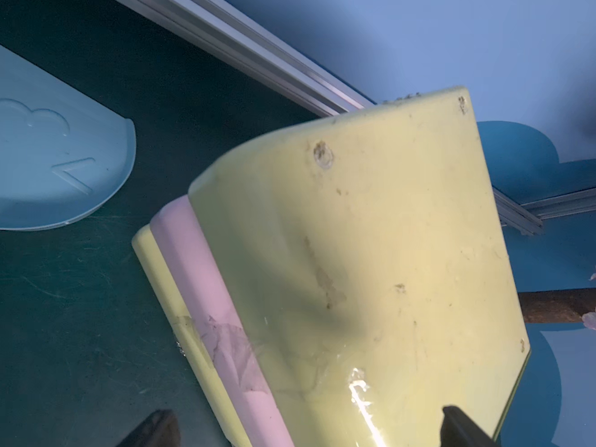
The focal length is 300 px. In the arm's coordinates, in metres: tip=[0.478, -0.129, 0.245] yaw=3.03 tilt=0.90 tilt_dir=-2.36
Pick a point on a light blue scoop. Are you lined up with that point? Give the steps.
Light blue scoop: pixel (7, 152)
Going straight down, the gripper lands at: (156, 328)
Gap right in the image ≈ -0.113 m
Gap up in the image ≈ 0.127 m
Image right, in the arm's axes = (cos(yaw), sin(yaw)) = (cos(3.03), sin(3.03)) = (-0.994, 0.111)
Image up, in the arm's axes = (-sin(yaw), cos(yaw)) = (-0.111, -0.994)
Move = gap right * image right + gap up * image up = -0.113 * (-0.994, 0.111) + 0.127 * (-0.111, -0.994) = (0.098, -0.139) m
Goal = tip + move = (0.478, -0.129) + (0.098, -0.139) = (0.576, -0.268) m
Distance to move = sqrt(0.098^2 + (-0.139)^2) = 0.170 m
Lined up (within 0.02 m)? 0.170 >= 0.02, so no
